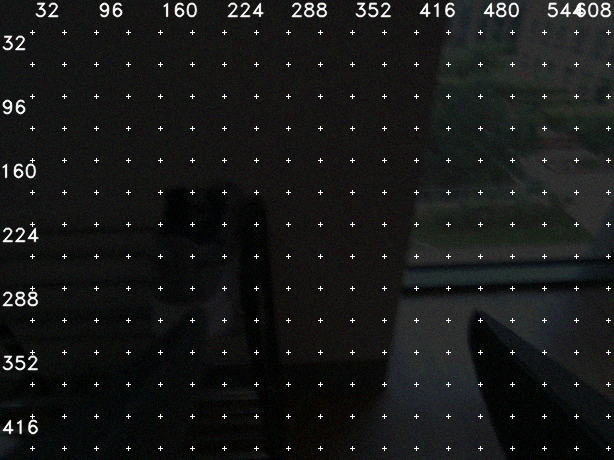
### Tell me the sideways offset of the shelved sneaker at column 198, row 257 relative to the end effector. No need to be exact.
11 centimeters to the left

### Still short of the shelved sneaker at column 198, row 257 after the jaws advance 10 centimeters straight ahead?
Yes

